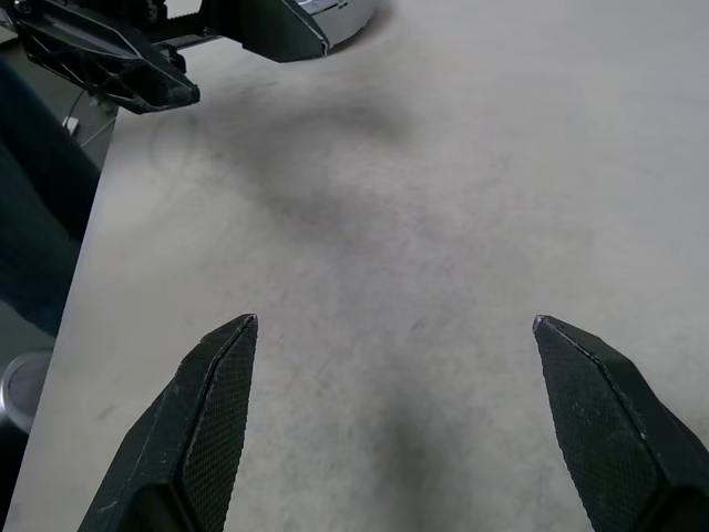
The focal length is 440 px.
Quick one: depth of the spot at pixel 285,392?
164 millimeters
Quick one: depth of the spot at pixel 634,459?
67 millimeters
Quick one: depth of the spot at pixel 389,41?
319 millimeters
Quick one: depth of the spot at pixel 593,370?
78 millimeters
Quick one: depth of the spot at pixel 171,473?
61 millimeters
